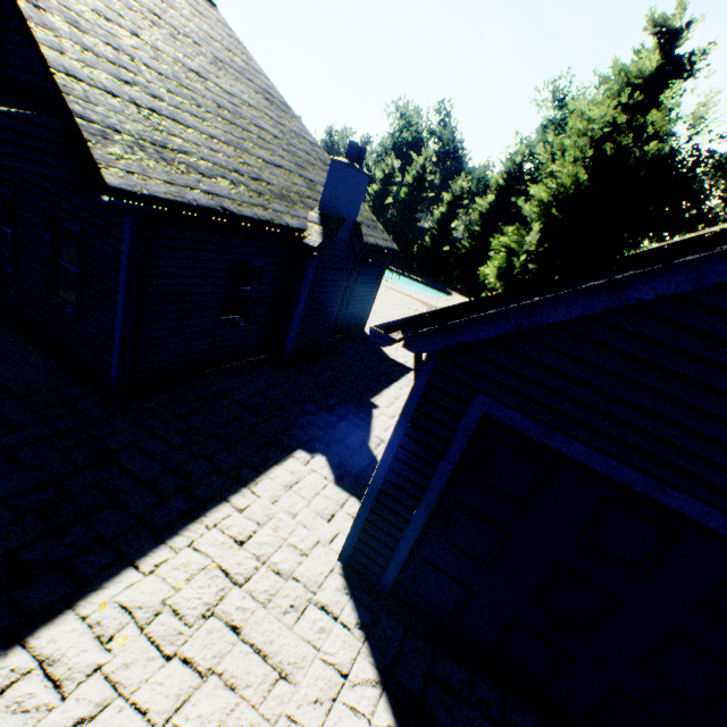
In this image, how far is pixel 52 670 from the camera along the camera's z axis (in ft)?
10.0

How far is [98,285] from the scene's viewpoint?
6.00 m

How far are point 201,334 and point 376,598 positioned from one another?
5.85m

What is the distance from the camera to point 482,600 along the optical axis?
418 cm

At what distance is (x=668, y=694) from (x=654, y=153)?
101ft

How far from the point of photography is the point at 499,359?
139 inches

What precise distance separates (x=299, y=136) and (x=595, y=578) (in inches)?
476

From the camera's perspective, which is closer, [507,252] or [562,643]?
[562,643]

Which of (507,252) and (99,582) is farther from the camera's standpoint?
(507,252)

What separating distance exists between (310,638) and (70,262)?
1272 cm

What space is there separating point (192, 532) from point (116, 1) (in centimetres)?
894

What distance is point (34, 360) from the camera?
6.54m

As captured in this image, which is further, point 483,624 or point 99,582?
point 483,624

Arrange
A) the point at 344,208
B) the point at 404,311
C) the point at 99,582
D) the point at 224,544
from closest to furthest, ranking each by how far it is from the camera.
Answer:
the point at 99,582, the point at 224,544, the point at 344,208, the point at 404,311

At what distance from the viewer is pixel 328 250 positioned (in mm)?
9227

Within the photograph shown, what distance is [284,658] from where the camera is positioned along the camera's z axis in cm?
370

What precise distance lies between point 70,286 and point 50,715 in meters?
9.97

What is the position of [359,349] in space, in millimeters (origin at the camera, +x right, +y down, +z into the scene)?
(-141, -505, 12930)

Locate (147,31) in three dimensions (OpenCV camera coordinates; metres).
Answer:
(-4.02, -6.17, 6.75)

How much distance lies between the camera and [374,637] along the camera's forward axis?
4.17 m

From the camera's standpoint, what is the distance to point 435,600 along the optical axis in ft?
14.6

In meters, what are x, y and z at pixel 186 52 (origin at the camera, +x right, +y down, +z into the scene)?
(-3.68, -6.48, 7.58)

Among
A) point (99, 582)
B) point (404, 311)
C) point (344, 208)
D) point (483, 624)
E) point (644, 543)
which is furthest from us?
point (404, 311)
